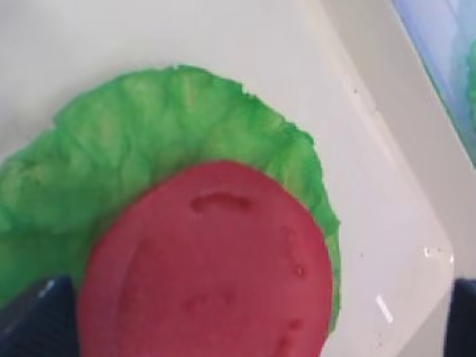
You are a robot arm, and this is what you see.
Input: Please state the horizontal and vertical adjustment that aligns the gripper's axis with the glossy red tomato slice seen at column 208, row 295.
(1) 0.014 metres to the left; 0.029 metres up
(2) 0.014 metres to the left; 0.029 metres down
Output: (2) 0.014 metres to the left; 0.029 metres down
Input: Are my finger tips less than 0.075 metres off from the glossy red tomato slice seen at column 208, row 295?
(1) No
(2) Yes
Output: (2) Yes
